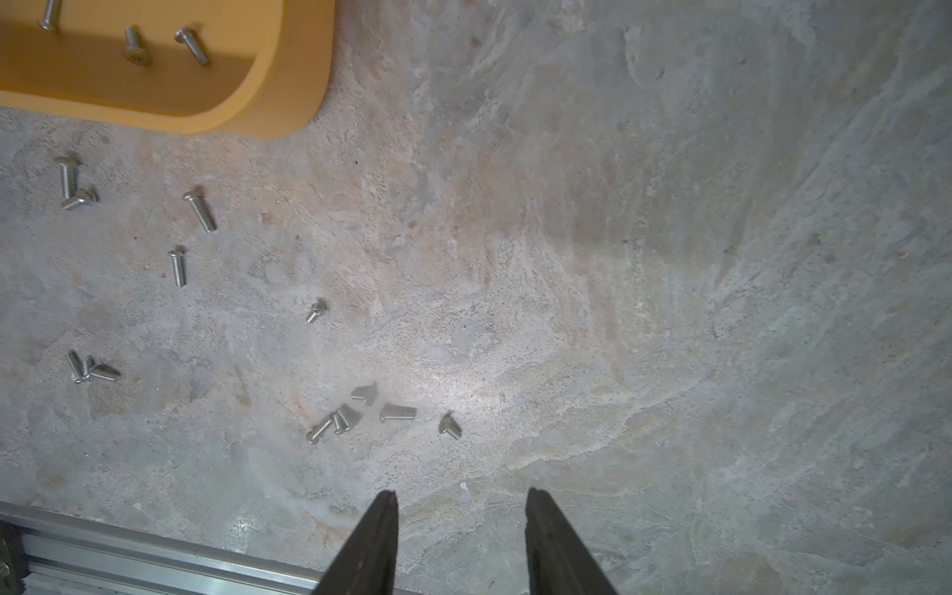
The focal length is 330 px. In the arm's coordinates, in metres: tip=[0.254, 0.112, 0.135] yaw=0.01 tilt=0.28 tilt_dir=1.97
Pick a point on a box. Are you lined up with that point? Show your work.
Box: pixel (304, 67)
Spot straight below the gripper: (485, 356)
Error right in the image ~ -0.083 m
Error up in the image ~ 0.142 m
Image right, in the arm's axes = (cos(yaw), sin(yaw)) = (cos(0.01), sin(0.01)) = (1.000, 0.010)
Image up, in the arm's axes = (-sin(yaw), cos(yaw)) = (-0.010, 1.000)
Move = error right * image right + error up * image up = -0.083 * (1.000, 0.010) + 0.142 * (-0.010, 1.000) = (-0.084, 0.141) m
New position = tip + move = (0.254, 0.112) + (-0.084, 0.141) = (0.170, 0.253) m
Distance to move = sqrt((-0.084)**2 + 0.141**2) = 0.164 m
Lined up (within 0.02 m)? 0.164 >= 0.02, so no
